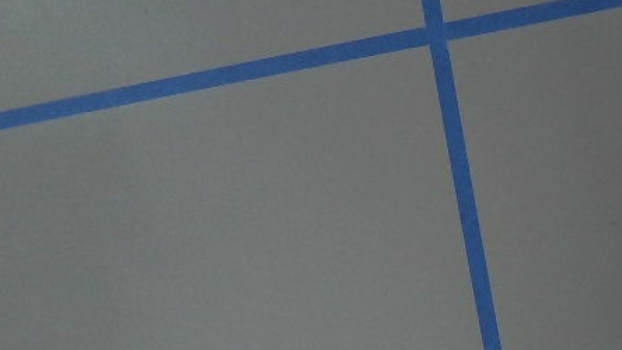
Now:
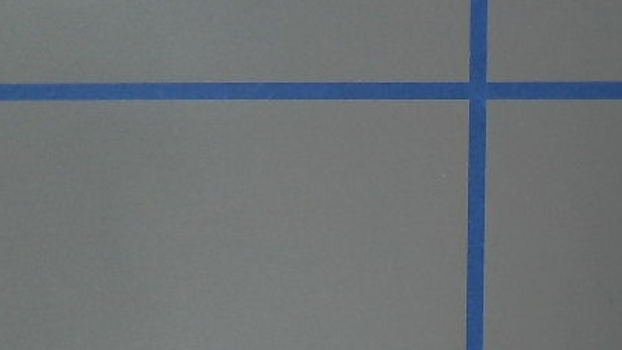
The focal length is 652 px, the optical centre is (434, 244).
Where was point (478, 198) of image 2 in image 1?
[458, 145]
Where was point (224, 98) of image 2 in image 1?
[178, 93]
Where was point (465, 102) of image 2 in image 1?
[425, 48]
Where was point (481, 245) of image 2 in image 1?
[470, 193]
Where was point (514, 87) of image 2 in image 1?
[474, 22]
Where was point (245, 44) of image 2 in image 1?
[188, 32]
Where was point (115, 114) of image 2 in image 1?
[69, 131]
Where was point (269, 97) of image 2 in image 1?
[223, 82]
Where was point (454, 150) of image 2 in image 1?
[424, 100]
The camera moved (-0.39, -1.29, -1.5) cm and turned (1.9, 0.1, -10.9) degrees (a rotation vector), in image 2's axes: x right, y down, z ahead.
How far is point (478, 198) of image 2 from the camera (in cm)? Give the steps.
In image 1: (458, 145)
Lens distortion: small
Corrected for the turn = (458, 145) rotated by (-1.9, -0.1, 10.9) degrees = (473, 173)
Parallax in y = 173 − 198 = -25 px
Pixels from centre = 173 − 244 = -71 px
Depth = (focal length × move down − pixels from centre × move ahead) ÷ parallax = (652 × (-1.29) − (-71) × (-1.5)) ÷ (-25) = (-841.08 − 106.5) ÷ (-25) = -947.58 ÷ (-25) = 37.9 cm
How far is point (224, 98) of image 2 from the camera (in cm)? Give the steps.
In image 1: (178, 93)
Lens distortion: small
Corrected for the turn = (178, 93) rotated by (-1.9, -0.1, 10.9) degrees = (210, 70)
Parallax in y = 70 − 98 = -28 px
Pixels from centre = 70 − 244 = -174 px
Depth = (focal length × move down − pixels from centre × move ahead) ÷ parallax = (652 × (-1.29) − (-174) × (-1.5)) ÷ (-28) = (-841.08 − 261) ÷ (-28) = -1102.08 ÷ (-28) = 39.4 cm
